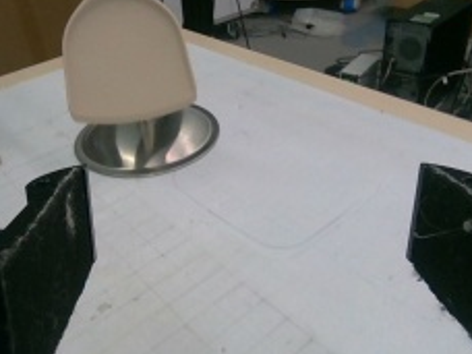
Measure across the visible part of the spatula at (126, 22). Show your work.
Real size ≈ 8.4 cm
Edges: (65, 35), (171, 14)
Apparent size = √((171 − 65)² + (35 − 14)²) = 108 px
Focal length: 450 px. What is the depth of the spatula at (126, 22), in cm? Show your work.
Distance = focal length × real size ÷ apparent size = 450 × 8.4 ÷ 108 = 35.0 cm
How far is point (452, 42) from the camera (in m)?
1.65
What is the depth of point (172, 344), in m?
0.27
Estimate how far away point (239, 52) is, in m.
0.64
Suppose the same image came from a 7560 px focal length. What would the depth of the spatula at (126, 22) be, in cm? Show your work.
Distance = focal length × real size ÷ apparent size = 7560 × 8.4 ÷ 108 = 588.0 cm
